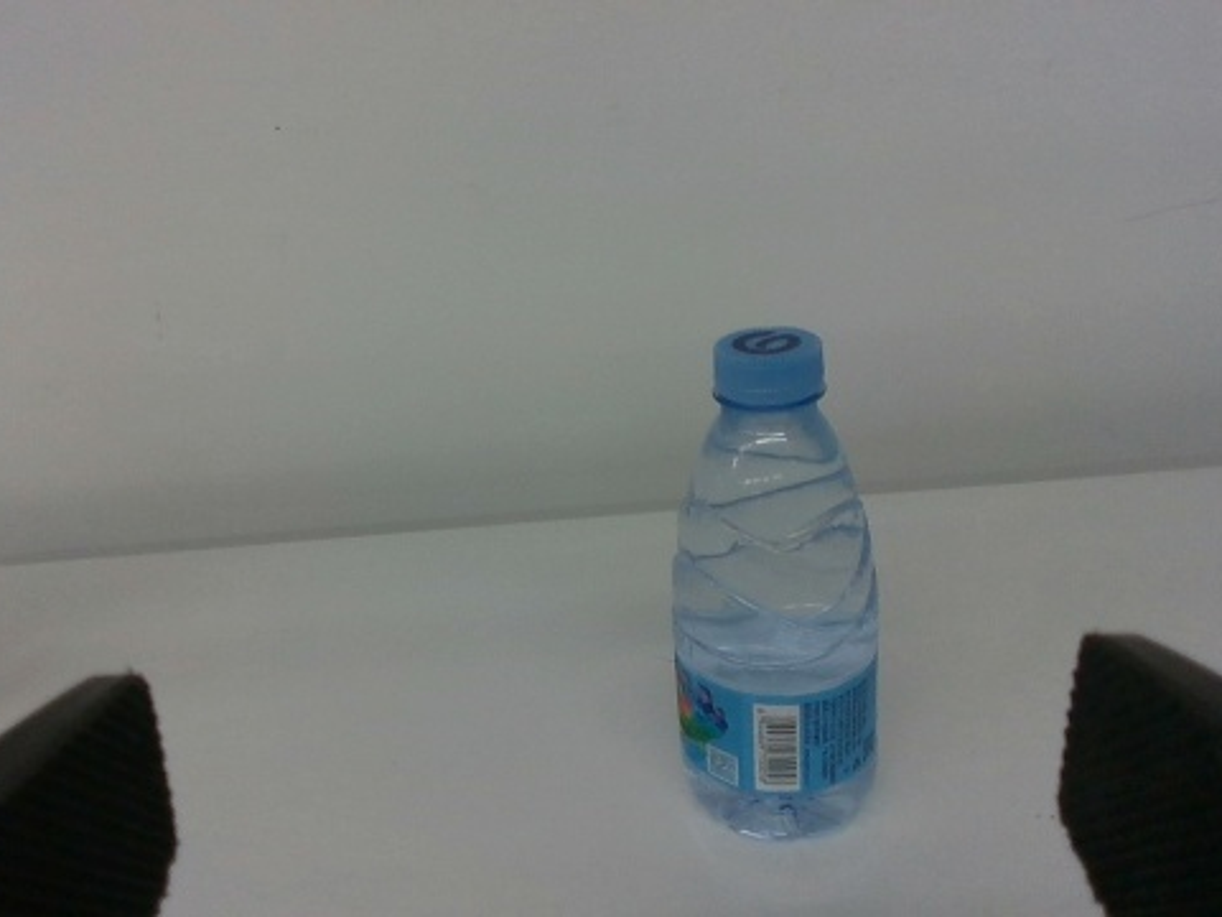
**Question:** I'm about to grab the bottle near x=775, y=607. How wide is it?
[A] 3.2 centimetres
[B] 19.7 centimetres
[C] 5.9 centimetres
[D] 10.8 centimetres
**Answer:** C

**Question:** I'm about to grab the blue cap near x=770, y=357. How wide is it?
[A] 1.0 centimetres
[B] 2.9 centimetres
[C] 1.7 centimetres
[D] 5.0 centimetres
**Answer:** B

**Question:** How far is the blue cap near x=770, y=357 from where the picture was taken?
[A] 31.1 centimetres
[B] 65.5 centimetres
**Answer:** A

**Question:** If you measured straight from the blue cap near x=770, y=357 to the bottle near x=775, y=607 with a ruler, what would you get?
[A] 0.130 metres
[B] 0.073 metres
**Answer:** B

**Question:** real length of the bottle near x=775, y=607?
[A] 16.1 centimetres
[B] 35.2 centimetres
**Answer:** A

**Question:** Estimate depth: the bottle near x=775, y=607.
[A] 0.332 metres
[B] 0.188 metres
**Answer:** A

